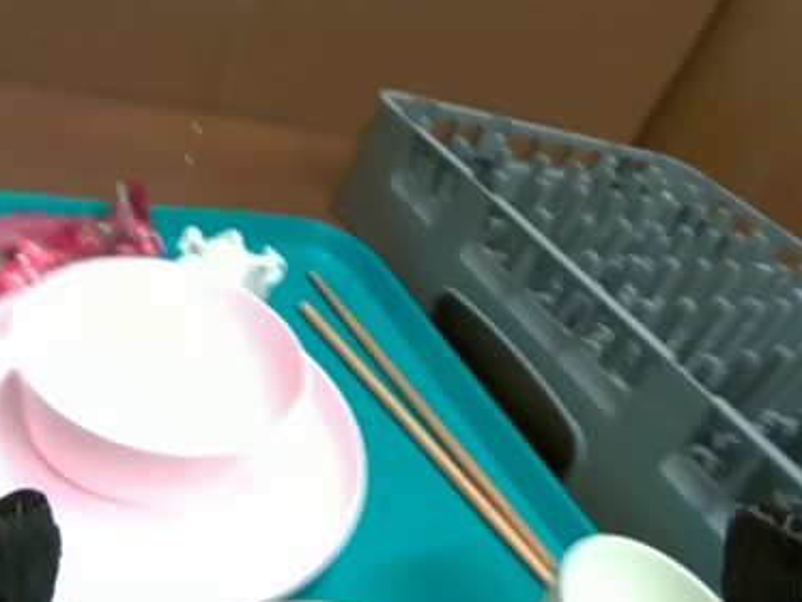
To hold on to the crinkled red snack wrapper with a single half-width crop, which side should I cut away, left or right?
=> right
Imagine wiping the image blank with a sideways stroke beginning at the left border. Does the crinkled red snack wrapper vanish ahead of the centre point?
=> yes
